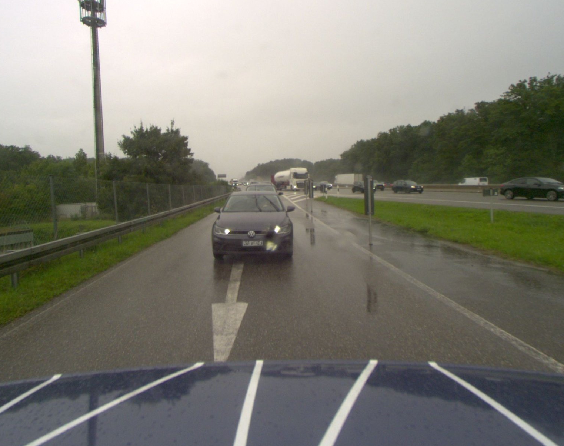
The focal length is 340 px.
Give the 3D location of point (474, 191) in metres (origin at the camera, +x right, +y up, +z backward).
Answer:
(21.31, 3.70, -39.29)

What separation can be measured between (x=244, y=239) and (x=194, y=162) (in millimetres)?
21421

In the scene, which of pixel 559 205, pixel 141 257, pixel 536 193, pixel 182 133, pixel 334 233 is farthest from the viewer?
pixel 182 133

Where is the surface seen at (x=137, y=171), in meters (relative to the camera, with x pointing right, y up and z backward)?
(-10.51, 3.75, -23.45)

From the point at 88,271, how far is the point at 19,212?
172ft

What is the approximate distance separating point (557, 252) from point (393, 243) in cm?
339

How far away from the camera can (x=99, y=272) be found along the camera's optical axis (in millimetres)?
6732

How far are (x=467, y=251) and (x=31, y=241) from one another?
151 feet

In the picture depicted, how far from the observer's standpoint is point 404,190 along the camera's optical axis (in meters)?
40.0

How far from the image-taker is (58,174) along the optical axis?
5801 cm

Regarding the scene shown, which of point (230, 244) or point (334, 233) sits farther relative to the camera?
point (334, 233)

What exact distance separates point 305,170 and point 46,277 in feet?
171

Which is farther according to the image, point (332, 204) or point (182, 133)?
point (182, 133)

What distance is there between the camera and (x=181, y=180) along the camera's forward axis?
87.7 ft

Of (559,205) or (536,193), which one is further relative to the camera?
(536,193)

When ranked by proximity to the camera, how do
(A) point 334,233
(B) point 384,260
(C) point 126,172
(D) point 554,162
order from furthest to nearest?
(D) point 554,162 → (C) point 126,172 → (A) point 334,233 → (B) point 384,260

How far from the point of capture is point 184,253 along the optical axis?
28.2ft

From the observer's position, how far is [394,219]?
14262 mm

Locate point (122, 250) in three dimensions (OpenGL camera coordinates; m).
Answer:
(-4.24, -0.72, -8.72)

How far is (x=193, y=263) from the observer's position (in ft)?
24.9

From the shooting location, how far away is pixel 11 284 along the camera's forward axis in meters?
4.53

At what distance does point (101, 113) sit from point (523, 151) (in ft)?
302

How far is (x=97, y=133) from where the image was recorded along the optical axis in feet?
197
